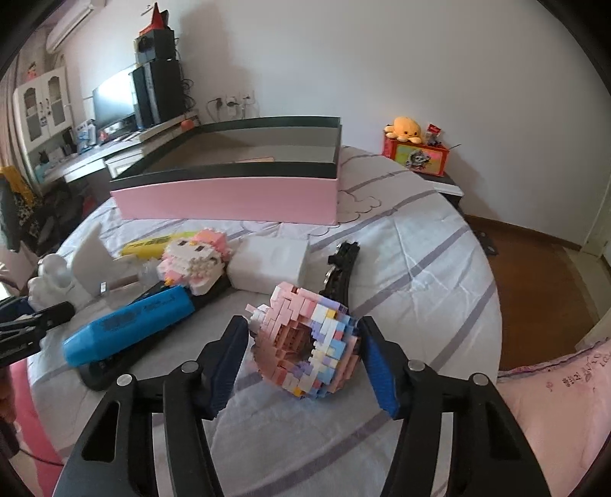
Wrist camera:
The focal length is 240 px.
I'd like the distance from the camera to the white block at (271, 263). 15 centimetres
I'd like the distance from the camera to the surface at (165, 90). 81 centimetres
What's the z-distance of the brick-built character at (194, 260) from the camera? 13 centimetres
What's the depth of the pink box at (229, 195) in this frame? 20 centimetres
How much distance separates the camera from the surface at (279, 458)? 8 centimetres
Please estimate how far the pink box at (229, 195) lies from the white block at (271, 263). 9 centimetres
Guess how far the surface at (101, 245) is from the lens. 15 centimetres
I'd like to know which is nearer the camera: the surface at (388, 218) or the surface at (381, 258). the surface at (381, 258)
